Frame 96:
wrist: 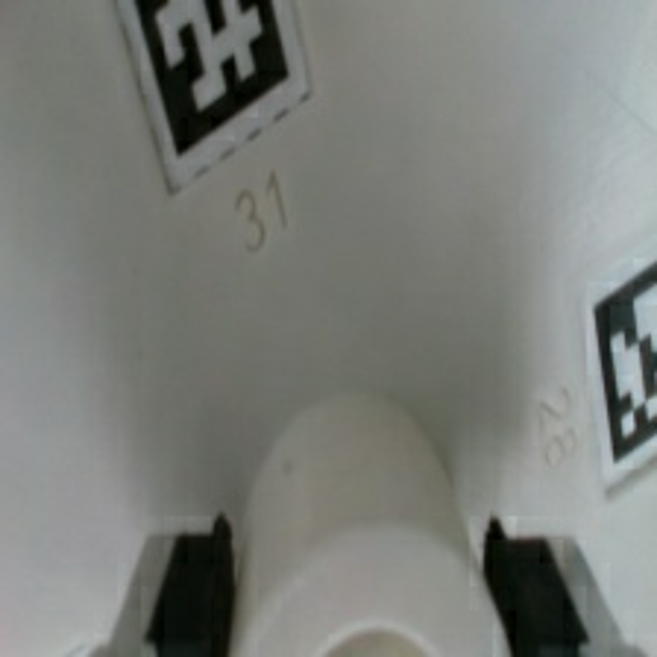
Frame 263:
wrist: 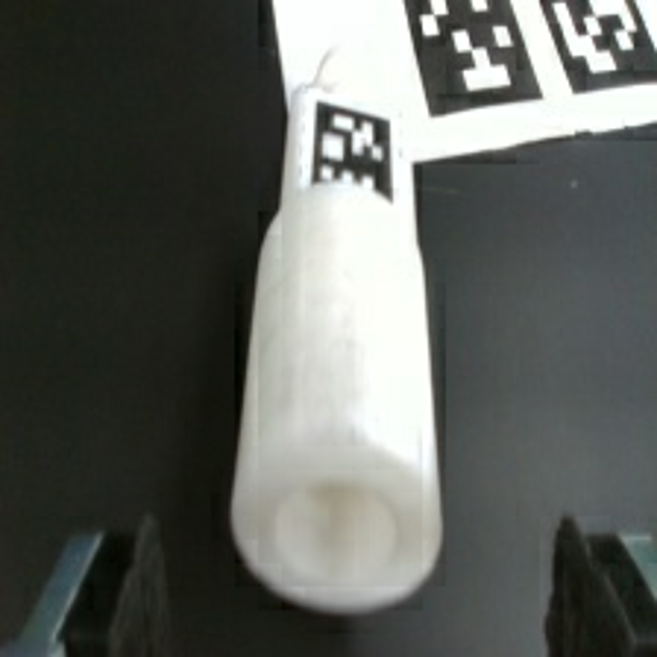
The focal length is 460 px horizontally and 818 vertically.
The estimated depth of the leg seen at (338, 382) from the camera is 7.9 cm.
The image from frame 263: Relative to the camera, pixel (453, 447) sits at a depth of 13.3 cm.
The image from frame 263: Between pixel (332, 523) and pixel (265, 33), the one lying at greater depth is pixel (265, 33).
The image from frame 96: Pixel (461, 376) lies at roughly 10.4 cm from the camera.
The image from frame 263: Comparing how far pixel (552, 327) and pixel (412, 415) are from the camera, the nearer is pixel (412, 415).
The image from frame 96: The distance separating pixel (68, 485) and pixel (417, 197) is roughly 8.1 cm.
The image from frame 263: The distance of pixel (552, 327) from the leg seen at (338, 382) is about 9.9 cm.
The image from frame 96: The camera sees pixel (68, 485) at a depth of 9.9 cm.
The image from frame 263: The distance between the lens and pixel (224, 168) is 15.0 cm.
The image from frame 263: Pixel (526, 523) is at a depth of 12.9 cm.
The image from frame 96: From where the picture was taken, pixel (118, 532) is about 10.1 cm away.
